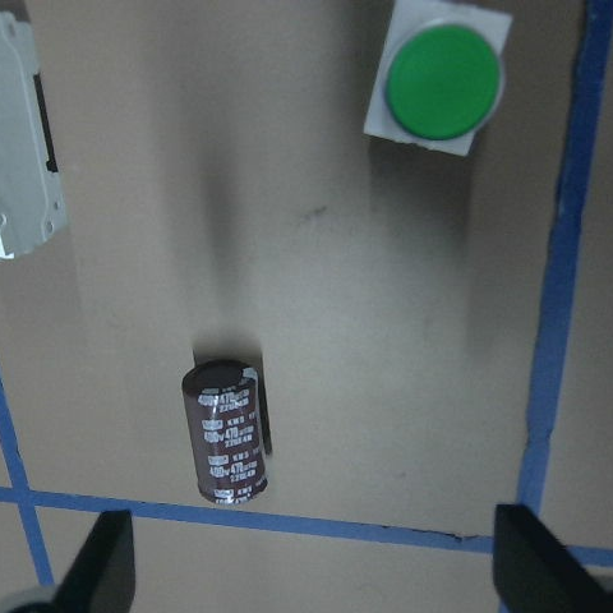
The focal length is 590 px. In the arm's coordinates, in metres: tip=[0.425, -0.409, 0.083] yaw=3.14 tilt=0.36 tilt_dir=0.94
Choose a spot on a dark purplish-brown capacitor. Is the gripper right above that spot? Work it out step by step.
Dark purplish-brown capacitor: at (221, 388)
Spot straight below the gripper: (338, 372)
Gap right in the image ≈ -0.042 m
Gap up in the image ≈ 0.002 m
Image right, in the arm's axes = (cos(yaw), sin(yaw)) = (cos(3.14), sin(3.14)) = (-1.000, 0.002)
Image up, in the arm's axes = (-sin(yaw), cos(yaw)) = (-0.002, -1.000)
Move = gap right × image right + gap up × image up = -0.042 × (-1.000, 0.002) + 0.002 × (-0.002, -1.000) = (0.042, -0.002) m
Goal = tip + move = (0.425, -0.409) + (0.042, -0.002) = (0.467, -0.411) m
Length of the move = √(0.042² + (-0.002)²) = 0.042 m
Lined up (within 0.02 m)? 0.042 ≥ 0.02, so no
